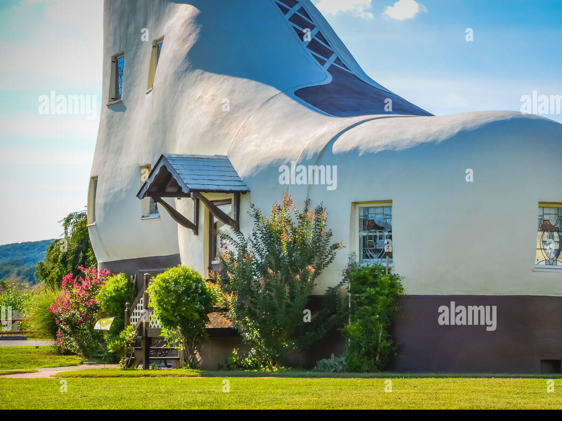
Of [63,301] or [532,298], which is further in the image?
[63,301]

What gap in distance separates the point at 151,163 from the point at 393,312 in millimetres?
11530

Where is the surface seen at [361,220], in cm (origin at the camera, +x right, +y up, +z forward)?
(161, -20, 1734)

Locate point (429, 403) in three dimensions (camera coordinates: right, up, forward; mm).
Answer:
(1814, -2355, 10553)

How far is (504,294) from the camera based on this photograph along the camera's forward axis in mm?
16037

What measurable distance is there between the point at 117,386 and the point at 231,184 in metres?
7.00

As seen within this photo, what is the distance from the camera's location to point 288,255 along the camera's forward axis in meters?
17.2

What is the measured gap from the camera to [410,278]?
16.4 metres

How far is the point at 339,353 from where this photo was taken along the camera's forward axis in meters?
17.2

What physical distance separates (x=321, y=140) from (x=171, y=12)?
988 cm

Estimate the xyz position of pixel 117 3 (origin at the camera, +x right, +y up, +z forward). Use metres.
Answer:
(-5.43, 6.86, 28.84)

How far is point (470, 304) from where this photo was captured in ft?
52.7

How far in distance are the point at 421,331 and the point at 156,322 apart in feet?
20.7

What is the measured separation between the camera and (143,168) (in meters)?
26.3

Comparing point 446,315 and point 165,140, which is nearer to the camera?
point 446,315

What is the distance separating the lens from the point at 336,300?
56.6 feet

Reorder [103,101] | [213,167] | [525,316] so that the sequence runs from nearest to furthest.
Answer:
1. [525,316]
2. [213,167]
3. [103,101]

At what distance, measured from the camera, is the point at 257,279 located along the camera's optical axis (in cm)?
1746

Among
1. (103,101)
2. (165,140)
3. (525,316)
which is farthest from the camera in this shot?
(103,101)

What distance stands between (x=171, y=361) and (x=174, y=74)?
8482mm

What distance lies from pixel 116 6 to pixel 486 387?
20.8 m

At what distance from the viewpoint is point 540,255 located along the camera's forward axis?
53.5 ft

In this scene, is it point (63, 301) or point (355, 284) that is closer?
point (355, 284)
